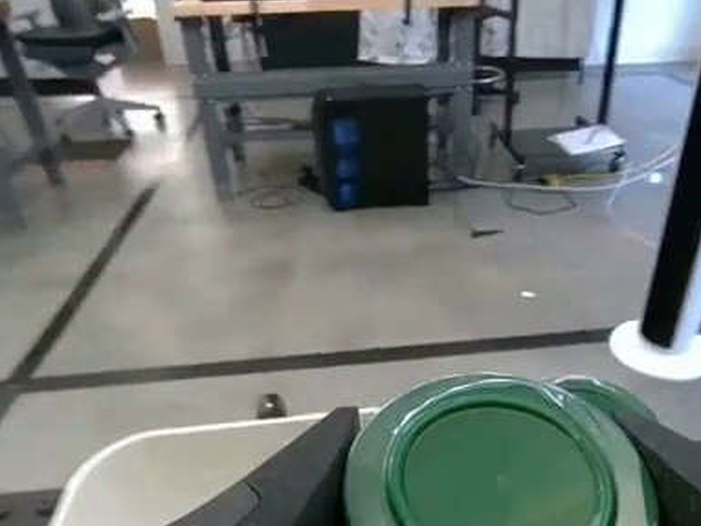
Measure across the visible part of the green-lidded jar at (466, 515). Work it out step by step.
True span ≈ 4.2 cm
Endpoints: (347, 515), (656, 515)
Span in pixels = 656 − 347 = 309 px
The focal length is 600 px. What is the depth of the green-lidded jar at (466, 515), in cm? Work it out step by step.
Distance from the camera = focal length × true span / span in pixels = 600 × 4.2 / 309 = 8.2 cm
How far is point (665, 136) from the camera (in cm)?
333.6
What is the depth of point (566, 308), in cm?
198.1
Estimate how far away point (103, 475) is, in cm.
21.1
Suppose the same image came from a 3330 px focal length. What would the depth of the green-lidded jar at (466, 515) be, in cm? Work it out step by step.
Distance from the camera = focal length × true span / span in pixels = 3330 × 4.2 / 309 = 45.3 cm
